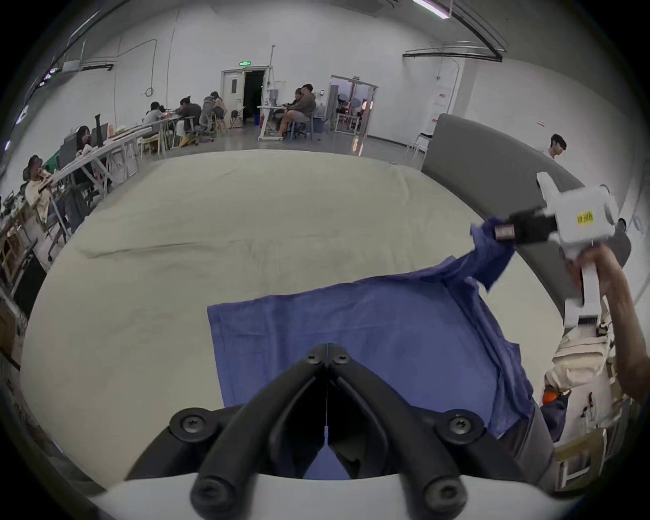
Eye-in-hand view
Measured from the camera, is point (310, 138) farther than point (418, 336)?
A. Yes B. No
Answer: A.
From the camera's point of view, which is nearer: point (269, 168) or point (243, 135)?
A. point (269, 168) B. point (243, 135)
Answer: A.
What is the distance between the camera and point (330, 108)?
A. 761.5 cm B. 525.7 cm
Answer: B.
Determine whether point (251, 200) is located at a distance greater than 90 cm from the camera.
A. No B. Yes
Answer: A.
